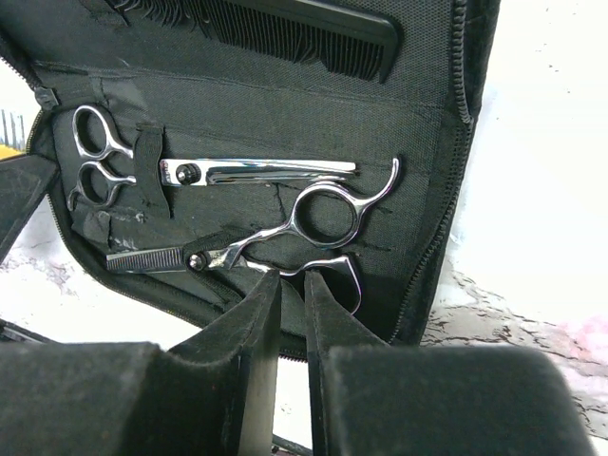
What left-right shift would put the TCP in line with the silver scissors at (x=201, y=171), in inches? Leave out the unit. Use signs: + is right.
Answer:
-1.4
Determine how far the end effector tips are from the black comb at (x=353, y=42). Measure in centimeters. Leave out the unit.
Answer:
8.7
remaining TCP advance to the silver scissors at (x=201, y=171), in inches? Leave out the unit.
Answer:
1.4
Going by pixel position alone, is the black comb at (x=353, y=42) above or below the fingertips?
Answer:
above
